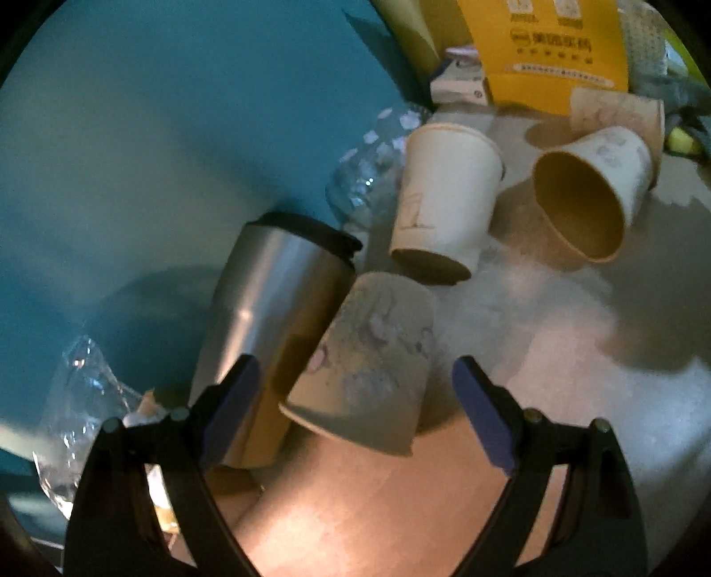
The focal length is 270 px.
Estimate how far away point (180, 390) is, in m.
0.202
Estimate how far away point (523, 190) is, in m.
0.170
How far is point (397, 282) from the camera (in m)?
0.132
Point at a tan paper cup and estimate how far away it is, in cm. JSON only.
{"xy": [359, 391], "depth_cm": 10.6}
